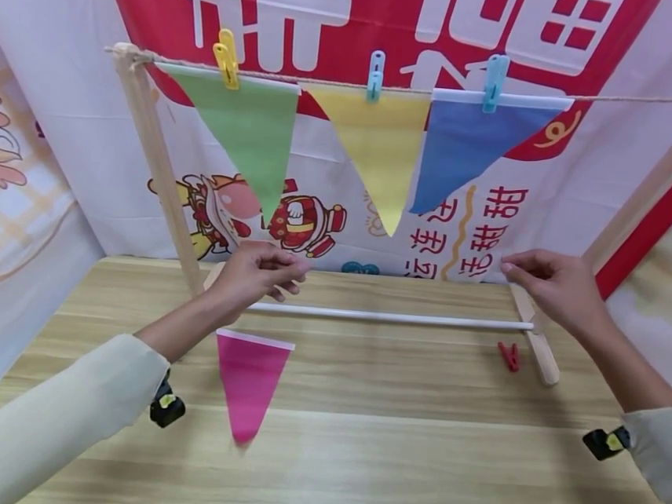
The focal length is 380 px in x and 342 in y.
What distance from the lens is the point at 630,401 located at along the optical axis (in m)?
0.38

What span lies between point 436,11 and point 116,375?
1.857 feet

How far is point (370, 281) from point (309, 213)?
7.93 inches

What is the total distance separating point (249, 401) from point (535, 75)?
24.93 inches

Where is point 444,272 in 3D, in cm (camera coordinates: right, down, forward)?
(22.1, 4.5, 75.5)

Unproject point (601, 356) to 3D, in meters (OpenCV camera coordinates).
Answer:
(0.286, 0.125, 0.394)

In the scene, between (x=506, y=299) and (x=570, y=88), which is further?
(x=506, y=299)

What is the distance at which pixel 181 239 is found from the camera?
1.797 feet

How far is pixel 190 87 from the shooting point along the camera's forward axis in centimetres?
38.4

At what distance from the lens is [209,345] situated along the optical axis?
2.116ft

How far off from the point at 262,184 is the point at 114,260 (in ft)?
1.51

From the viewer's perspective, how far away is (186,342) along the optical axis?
436mm

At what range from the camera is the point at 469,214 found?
2.070 ft

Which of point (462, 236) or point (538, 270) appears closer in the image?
point (538, 270)

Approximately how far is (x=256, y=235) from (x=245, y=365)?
259 millimetres

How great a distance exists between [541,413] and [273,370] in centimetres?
41.4

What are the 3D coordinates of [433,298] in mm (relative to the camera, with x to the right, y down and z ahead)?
(194, 101, 737)

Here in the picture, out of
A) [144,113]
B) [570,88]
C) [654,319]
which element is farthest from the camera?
[654,319]

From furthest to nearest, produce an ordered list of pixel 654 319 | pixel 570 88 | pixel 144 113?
pixel 654 319 > pixel 570 88 > pixel 144 113

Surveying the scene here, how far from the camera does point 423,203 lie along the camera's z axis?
445mm

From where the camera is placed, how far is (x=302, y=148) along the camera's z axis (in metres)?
0.59

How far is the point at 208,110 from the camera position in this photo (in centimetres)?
40.1

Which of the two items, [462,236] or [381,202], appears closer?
[381,202]
